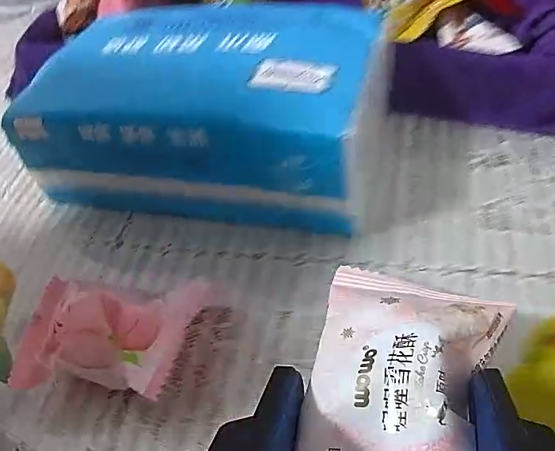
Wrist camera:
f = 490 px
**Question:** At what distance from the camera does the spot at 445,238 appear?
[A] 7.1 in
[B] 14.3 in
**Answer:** A

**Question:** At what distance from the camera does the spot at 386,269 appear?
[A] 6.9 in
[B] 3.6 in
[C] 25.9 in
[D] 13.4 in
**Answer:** A

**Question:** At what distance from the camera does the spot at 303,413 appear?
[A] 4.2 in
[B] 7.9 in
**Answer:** A

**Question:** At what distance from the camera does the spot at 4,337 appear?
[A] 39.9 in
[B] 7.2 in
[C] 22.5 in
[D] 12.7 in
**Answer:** B

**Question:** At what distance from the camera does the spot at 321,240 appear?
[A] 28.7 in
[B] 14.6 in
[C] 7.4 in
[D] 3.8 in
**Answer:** C

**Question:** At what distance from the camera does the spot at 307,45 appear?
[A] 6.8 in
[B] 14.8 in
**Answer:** A

